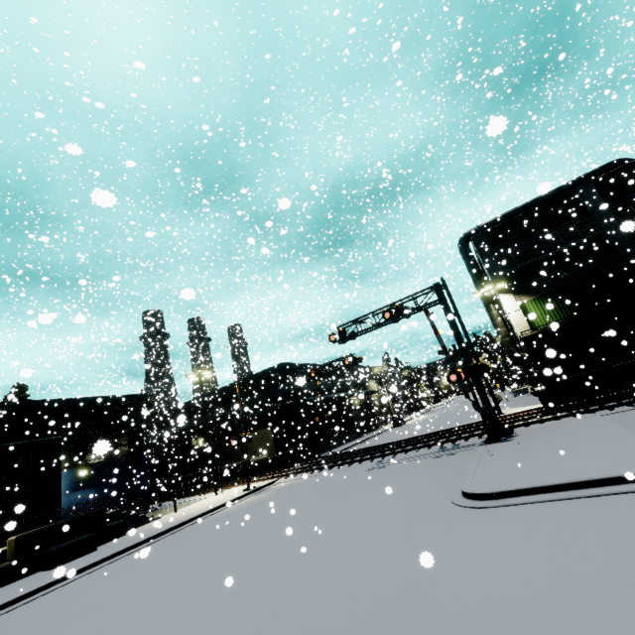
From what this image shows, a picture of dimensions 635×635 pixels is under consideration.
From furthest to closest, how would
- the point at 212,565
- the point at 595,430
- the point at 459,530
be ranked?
the point at 595,430
the point at 212,565
the point at 459,530

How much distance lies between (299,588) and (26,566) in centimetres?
1627

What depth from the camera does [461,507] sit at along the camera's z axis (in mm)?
9188

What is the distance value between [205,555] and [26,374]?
979 cm

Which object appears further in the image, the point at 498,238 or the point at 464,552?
the point at 498,238

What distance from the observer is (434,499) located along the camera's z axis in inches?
415

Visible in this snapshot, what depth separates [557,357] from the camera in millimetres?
20125

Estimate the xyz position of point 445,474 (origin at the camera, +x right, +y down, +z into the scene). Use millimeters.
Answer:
(5365, 6567, 13258)

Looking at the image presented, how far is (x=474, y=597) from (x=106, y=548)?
61.8 ft

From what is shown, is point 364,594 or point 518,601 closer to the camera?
point 518,601

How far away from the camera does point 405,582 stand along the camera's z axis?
615 centimetres

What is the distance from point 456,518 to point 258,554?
6159mm

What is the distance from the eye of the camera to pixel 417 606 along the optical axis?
210 inches

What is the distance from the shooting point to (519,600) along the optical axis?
481cm

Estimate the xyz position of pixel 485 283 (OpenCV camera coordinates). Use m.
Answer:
(15.00, -3.05, 28.31)

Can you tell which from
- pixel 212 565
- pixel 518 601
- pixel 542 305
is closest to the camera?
pixel 518 601

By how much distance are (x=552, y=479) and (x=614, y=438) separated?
451 cm

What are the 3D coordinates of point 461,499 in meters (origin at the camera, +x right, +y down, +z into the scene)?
(4.37, 5.51, 9.62)

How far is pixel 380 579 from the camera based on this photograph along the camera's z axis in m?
6.50

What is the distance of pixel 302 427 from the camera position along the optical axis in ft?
118

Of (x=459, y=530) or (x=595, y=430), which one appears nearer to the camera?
(x=459, y=530)

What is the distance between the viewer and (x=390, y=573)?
6.62 meters

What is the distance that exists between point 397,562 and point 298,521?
650 cm
